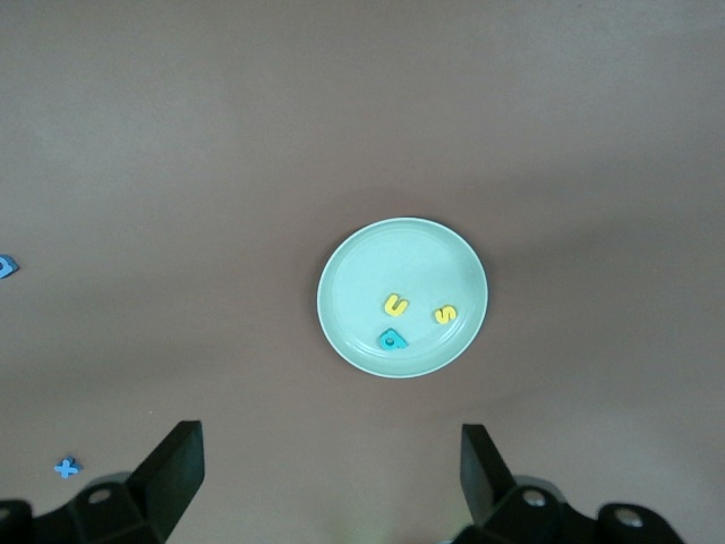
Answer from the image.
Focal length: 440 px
[INFO] gripper advance to level with the round mint-green plate seen at [414, 260]: 35.7 centimeters.
[INFO] the round mint-green plate seen at [414, 260] offset left or right of the gripper: 7.1 centimeters right.
[INFO] hand-cam up/down offset from the gripper axis to the round mint-green plate seen at [414, 260]: 3.5 centimeters up.
